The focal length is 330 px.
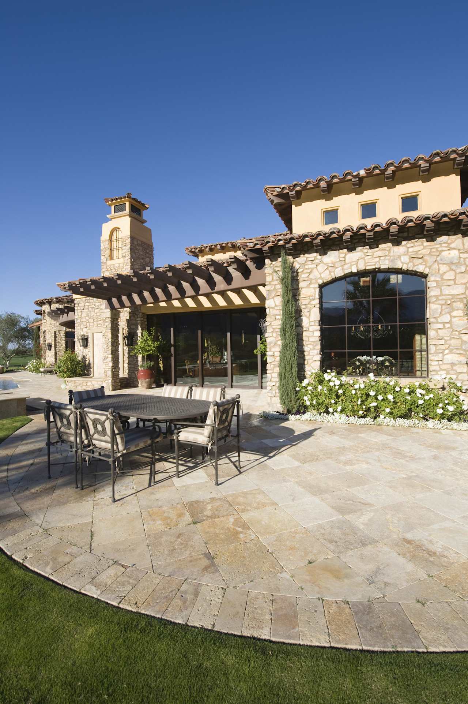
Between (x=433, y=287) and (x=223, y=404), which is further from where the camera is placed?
(x=433, y=287)

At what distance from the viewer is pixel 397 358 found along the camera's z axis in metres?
7.50

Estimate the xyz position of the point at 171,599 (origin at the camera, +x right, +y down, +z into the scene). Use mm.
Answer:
(-390, 1540, 2061)

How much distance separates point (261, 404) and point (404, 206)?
6157 millimetres

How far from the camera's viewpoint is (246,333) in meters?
12.0

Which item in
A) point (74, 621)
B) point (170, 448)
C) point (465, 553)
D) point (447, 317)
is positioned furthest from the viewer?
point (447, 317)

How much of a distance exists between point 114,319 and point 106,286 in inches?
110

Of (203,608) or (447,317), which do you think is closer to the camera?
(203,608)

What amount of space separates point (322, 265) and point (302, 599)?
22.4 feet

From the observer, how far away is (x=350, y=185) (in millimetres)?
8516

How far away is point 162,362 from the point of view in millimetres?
13273

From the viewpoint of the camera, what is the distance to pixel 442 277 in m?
6.81

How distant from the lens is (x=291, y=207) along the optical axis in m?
9.18

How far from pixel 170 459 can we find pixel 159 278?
5.95m

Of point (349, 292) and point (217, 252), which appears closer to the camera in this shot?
point (349, 292)

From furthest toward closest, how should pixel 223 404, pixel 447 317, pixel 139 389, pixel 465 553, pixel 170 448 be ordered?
pixel 139 389 → pixel 447 317 → pixel 170 448 → pixel 223 404 → pixel 465 553

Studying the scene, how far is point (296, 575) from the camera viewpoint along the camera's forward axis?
2287mm

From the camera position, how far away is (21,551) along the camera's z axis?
2.57 meters

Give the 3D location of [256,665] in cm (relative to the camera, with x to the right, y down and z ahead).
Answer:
(11, 153, 162)

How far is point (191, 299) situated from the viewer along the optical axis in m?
12.2

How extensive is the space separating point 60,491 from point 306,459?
308cm

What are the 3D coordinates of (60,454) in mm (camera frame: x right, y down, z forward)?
(-2635, 1552, 5027)

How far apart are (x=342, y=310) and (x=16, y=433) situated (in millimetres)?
7363
